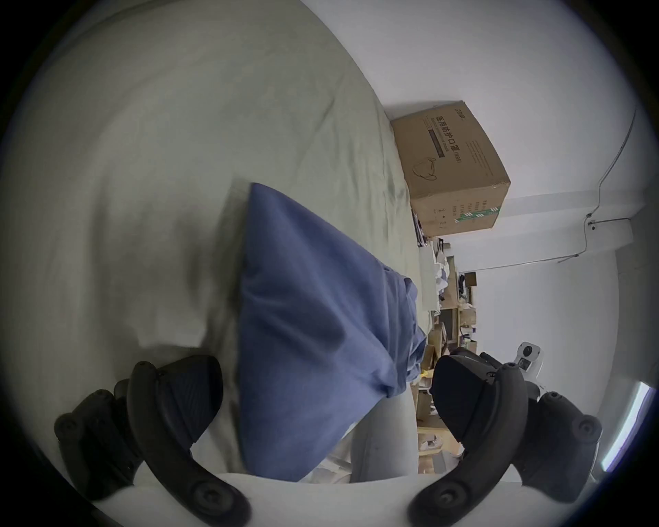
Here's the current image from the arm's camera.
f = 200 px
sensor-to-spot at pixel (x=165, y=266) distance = 65 mm
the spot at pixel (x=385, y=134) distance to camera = 599 mm
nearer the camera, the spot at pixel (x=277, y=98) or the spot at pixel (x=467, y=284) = the spot at pixel (x=277, y=98)
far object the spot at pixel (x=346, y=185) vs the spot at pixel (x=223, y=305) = the spot at pixel (x=346, y=185)
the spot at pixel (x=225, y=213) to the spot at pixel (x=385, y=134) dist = 729 mm
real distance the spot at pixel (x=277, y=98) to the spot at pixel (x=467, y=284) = 3204 mm
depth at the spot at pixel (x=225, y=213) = 92 mm
